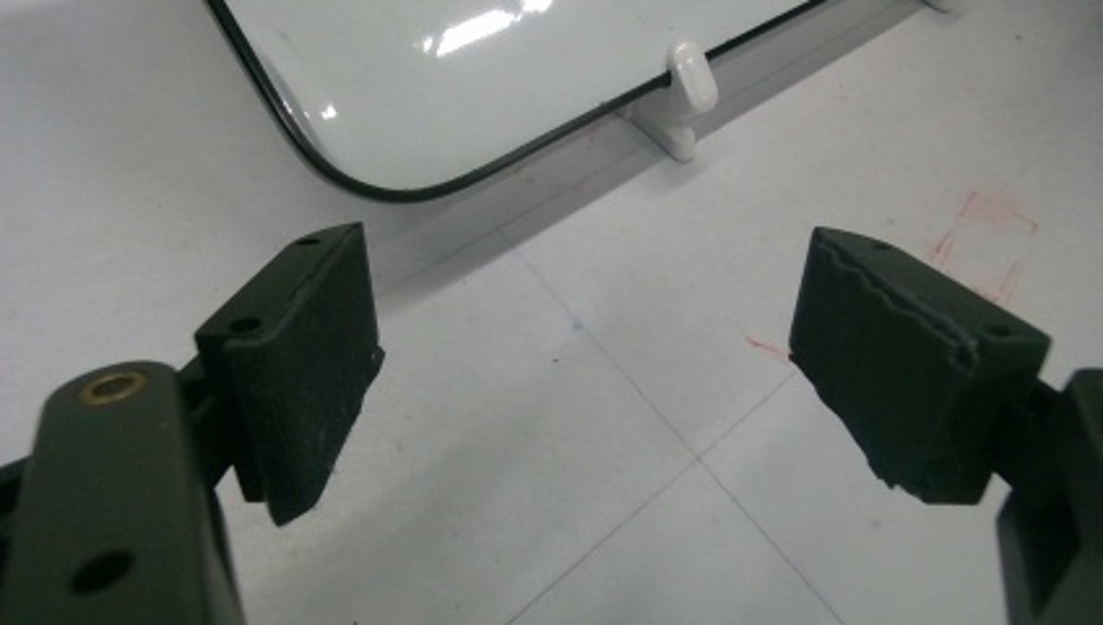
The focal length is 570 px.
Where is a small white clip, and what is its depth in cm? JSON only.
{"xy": [664, 110], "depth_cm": 19.0}
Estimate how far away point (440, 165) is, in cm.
15.0
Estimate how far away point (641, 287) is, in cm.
17.4
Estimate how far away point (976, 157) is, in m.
0.21
